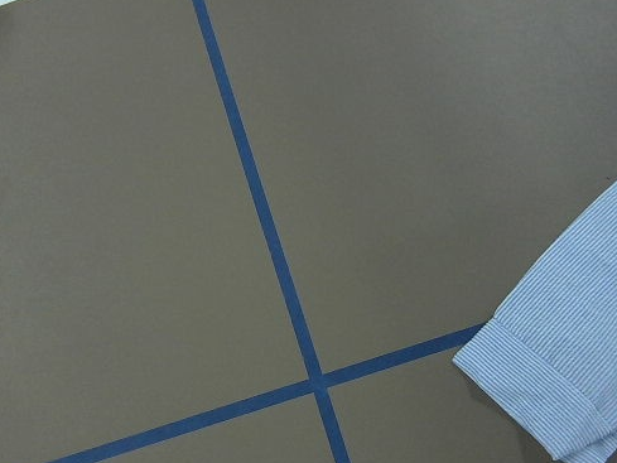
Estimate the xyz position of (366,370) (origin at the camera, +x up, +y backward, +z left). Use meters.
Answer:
(-0.100, -0.420, -0.042)

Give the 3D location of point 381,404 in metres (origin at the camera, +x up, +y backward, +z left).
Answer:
(-0.123, -0.412, -0.052)

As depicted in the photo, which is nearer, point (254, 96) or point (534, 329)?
point (534, 329)

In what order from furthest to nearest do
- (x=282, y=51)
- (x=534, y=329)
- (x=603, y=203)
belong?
(x=282, y=51) → (x=603, y=203) → (x=534, y=329)

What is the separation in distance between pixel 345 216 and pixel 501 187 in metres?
0.123

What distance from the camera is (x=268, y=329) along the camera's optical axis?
1.415ft

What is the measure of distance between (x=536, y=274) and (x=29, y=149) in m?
0.414

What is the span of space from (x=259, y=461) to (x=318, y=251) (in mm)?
158

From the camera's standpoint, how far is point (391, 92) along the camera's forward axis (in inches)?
19.17

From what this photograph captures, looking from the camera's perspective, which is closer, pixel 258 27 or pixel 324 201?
pixel 324 201

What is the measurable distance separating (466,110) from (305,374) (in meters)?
0.245

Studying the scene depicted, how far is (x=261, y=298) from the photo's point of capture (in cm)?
43.9

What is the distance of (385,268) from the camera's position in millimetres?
443

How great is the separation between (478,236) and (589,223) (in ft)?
0.273

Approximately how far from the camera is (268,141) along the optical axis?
1.566 ft

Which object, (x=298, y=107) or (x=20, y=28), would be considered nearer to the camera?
(x=298, y=107)

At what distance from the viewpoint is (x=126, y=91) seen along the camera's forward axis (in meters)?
0.496

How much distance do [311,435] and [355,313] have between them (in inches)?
3.66

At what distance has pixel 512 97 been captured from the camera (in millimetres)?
482

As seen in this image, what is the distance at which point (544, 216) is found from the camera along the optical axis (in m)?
0.451

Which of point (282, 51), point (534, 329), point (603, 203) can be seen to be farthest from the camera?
point (282, 51)

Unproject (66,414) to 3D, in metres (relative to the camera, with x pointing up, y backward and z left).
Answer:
(-0.133, -0.417, 0.176)

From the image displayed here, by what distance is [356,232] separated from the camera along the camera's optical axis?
1.482ft
